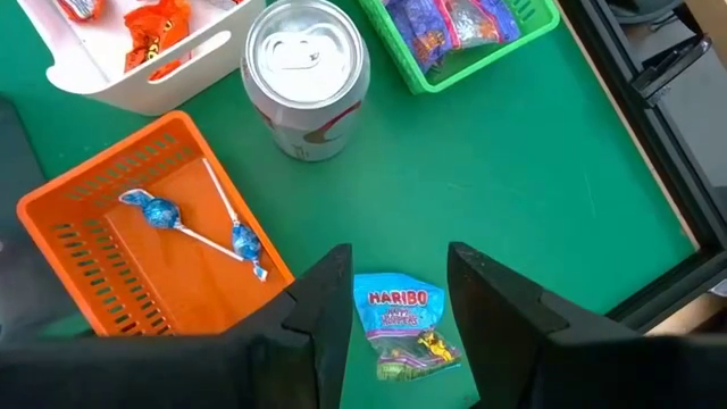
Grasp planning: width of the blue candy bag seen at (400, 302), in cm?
The blue candy bag seen at (400, 302): about 6.3 centimeters.
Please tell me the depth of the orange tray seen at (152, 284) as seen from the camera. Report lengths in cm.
About 27.0 centimeters.
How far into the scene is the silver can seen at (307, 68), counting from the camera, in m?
The depth is 0.170 meters.
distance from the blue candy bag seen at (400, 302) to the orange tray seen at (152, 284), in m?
That's roughly 0.185 meters.
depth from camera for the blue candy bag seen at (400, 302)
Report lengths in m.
Looks like 0.280 meters.
